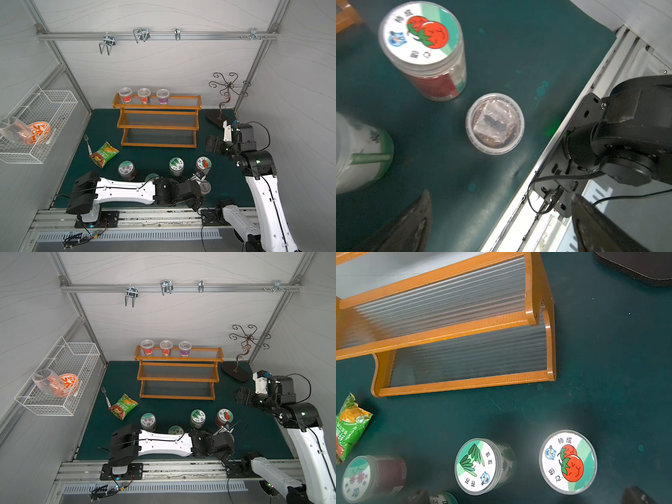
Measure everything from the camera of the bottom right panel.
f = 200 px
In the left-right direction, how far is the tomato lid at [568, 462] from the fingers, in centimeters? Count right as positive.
6.6
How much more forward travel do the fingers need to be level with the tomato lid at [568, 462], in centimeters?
15.9
